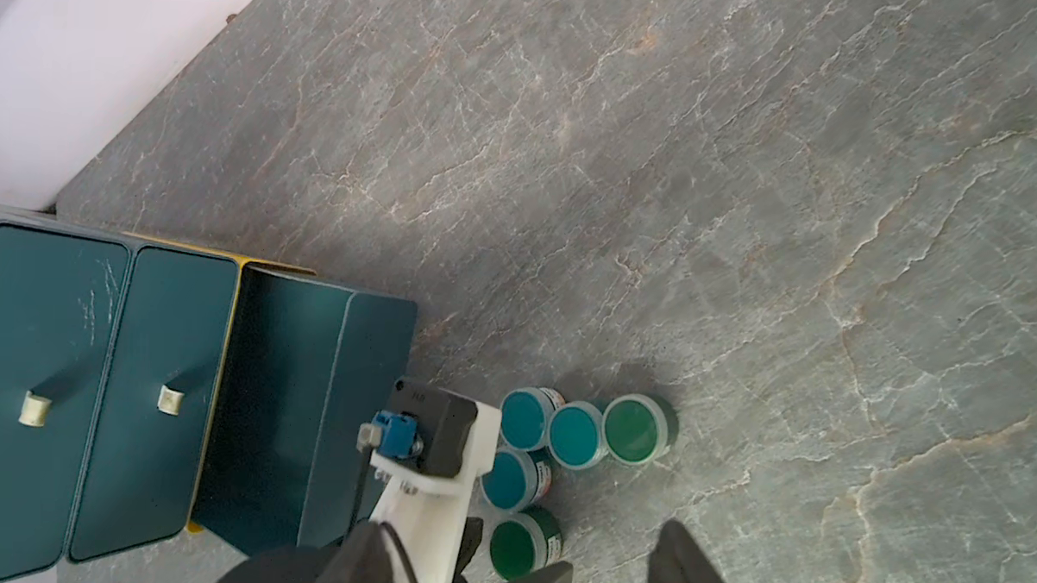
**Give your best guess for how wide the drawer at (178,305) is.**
A gripper closing on the drawer at (178,305) needs an opening of about 6.9 centimeters.

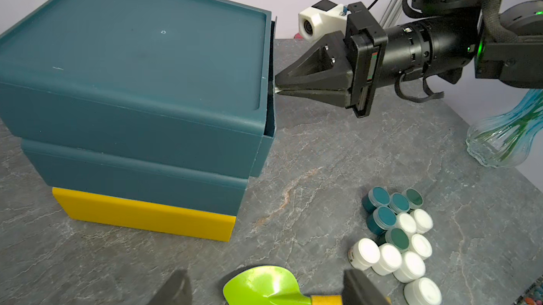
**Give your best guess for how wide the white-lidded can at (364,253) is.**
A gripper closing on the white-lidded can at (364,253) needs an opening of about 4.4 centimeters.

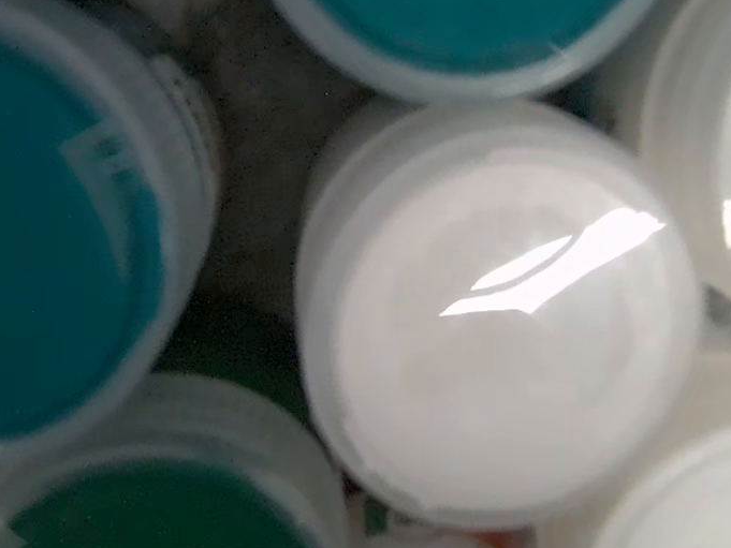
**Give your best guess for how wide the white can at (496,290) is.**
A gripper closing on the white can at (496,290) needs an opening of about 3.4 centimeters.

